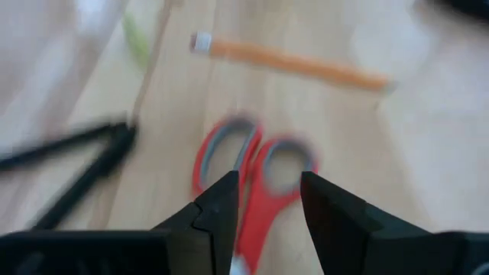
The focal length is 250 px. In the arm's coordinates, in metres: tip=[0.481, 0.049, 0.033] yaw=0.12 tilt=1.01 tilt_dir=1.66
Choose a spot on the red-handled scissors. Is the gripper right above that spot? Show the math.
Red-handled scissors: pixel (267, 202)
Where the gripper would land: (260, 213)
Gap right in the picture ≈ 0.004 m
Gap up in the picture ≈ 0.007 m
Picture right, in the arm's axes = (cos(yaw), sin(yaw)) = (cos(0.12), sin(0.12)) = (0.993, 0.120)
Picture up, in the arm's axes = (-sin(yaw), cos(yaw)) = (-0.120, 0.993)
Move = gap right × picture right + gap up × picture up = 0.004 × (0.993, 0.120) + 0.007 × (-0.120, 0.993) = (0.003, 0.007) m
New position = tip + move = (0.481, 0.049) + (0.003, 0.007) = (0.484, 0.056) m
Length of the move = √(0.003² + 0.007²) = 0.008 m
Lined up (within 0.02 m)? 0.008 < 0.02, so yes
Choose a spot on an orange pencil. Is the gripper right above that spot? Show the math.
Orange pencil: pixel (241, 52)
Where the gripper would land: (260, 213)
Gap right in the picture ≈ -0.013 m
Gap up in the picture ≈ 0.148 m
Picture right, in the arm's axes = (cos(yaw), sin(yaw)) = (cos(0.12), sin(0.12)) = (0.993, 0.120)
Picture up, in the arm's axes = (-sin(yaw), cos(yaw)) = (-0.120, 0.993)
Move = gap right × picture right + gap up × picture up = -0.013 × (0.993, 0.120) + 0.148 × (-0.120, 0.993) = (-0.031, 0.145) m
New position = tip + move = (0.481, 0.049) + (-0.031, 0.145) = (0.450, 0.194) m
Length of the move = √((-0.031)² + 0.145²) = 0.148 m
Lined up (within 0.02 m)? 0.148 ≥ 0.02, so no
